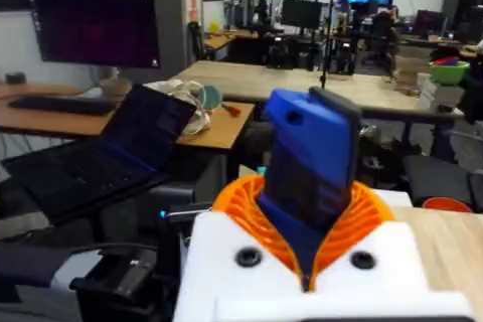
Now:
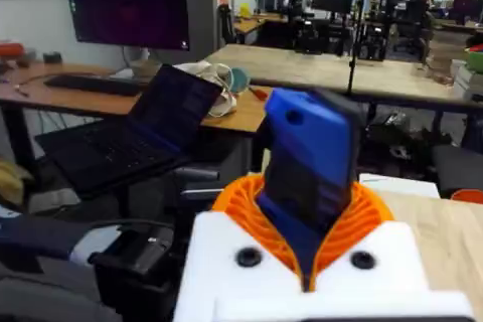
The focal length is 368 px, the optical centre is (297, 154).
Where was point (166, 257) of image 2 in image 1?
[150, 278]
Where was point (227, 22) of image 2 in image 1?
[197, 39]
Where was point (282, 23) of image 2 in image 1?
[252, 39]
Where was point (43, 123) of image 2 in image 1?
[7, 146]
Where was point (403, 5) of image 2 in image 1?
[369, 20]
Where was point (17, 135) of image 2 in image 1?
out of view
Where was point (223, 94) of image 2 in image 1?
[197, 111]
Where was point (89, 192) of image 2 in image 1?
[62, 216]
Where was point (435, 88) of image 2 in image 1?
[403, 100]
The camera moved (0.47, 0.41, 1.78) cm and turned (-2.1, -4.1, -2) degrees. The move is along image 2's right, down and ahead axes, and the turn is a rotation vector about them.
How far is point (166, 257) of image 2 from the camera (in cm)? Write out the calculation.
Same point in image 1: (150, 278)
Lens distortion: small
Corrected for the turn = (150, 278) rotated by (2.1, 4.1, 2) degrees = (177, 256)
Shift in x = 177 − 166 = 11 px
Pixels from centre = 177 − 297 = -120 px
Depth = (focal length × move right − pixels from centre × move ahead) ÷ shift = (368 × 0.47 − (-120) × 1.78) ÷ 11 = (172.96 − (-213.6)) ÷ 11 = 386.56 ÷ 11 = 35.1 cm
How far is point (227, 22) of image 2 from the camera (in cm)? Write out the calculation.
Same point in image 1: (197, 39)
Lens distortion: small
Corrected for the turn = (197, 39) rotated by (2.1, 4.1, 2) degrees = (228, 23)
Shift in x = 228 − 227 = 1 px, too small to triangulate
Depth by eye ≈ 288.9 cm
